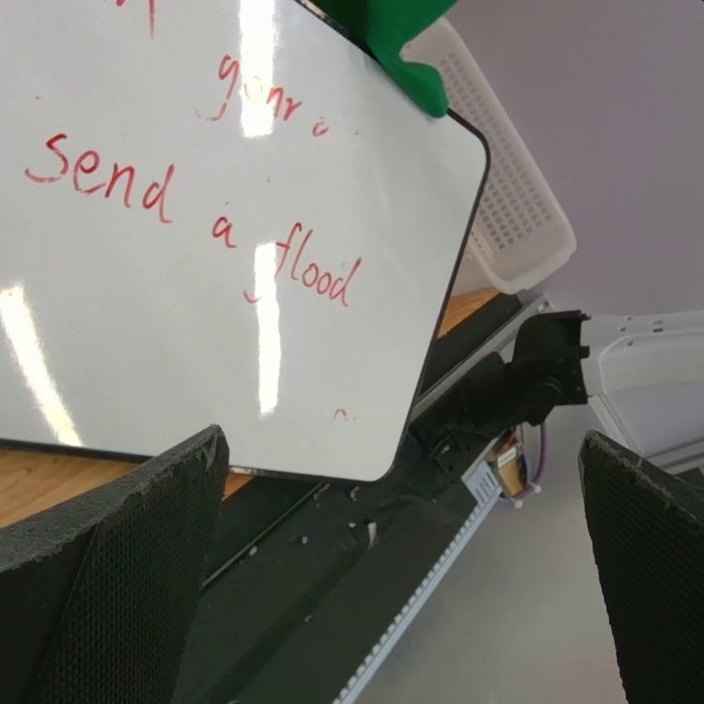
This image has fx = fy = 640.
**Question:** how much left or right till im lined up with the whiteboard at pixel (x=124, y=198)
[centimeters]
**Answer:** It comes to 15.4 centimeters left.

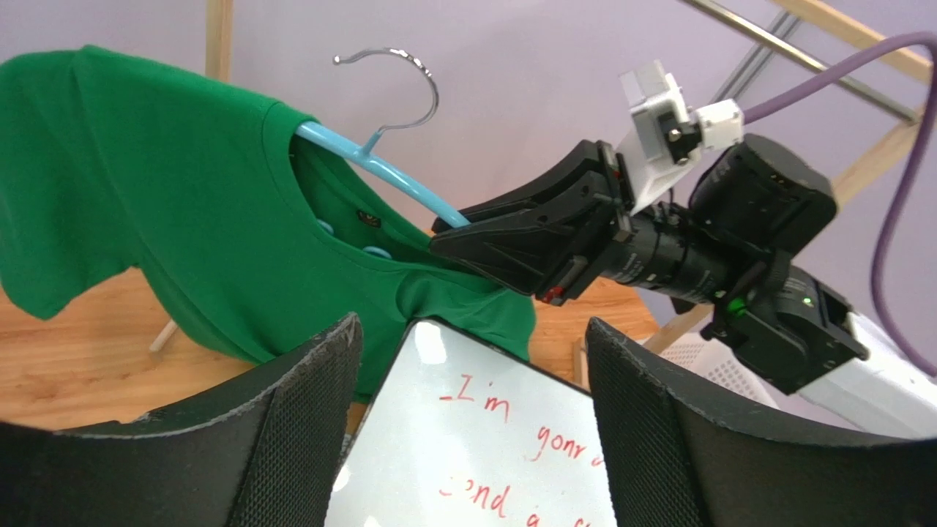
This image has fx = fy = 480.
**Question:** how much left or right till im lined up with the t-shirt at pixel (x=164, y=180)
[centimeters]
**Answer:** It comes to 19.9 centimeters left.

